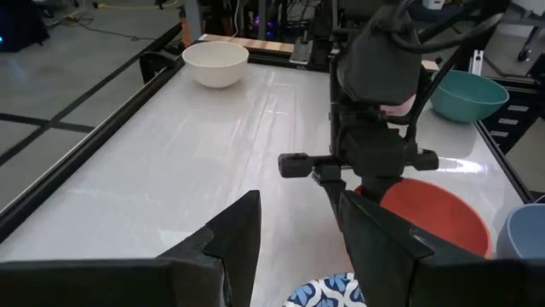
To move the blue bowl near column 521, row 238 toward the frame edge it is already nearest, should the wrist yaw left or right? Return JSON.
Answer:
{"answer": "left"}
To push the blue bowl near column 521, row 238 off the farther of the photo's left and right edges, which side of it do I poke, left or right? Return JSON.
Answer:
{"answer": "right"}
